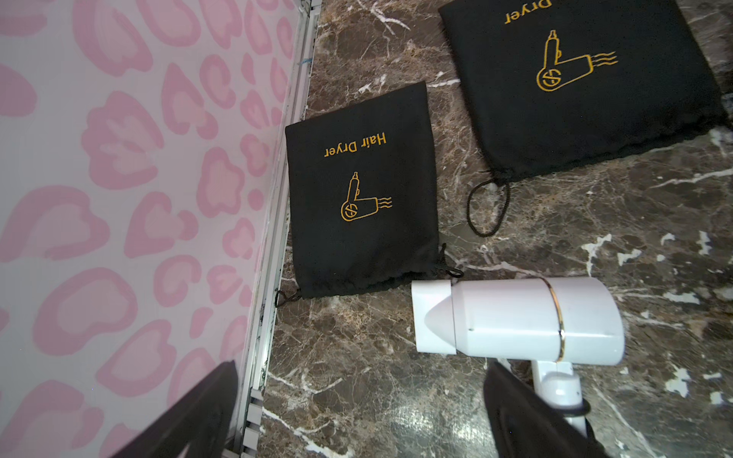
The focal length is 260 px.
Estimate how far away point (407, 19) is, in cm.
37.2
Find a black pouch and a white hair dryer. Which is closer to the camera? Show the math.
Black pouch: at (360, 151), depth ≈ 35.5 cm
White hair dryer: at (551, 321), depth ≈ 20.3 cm
Depths: 20.3 < 35.5
Answer: white hair dryer
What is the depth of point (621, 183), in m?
0.258
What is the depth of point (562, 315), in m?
0.201
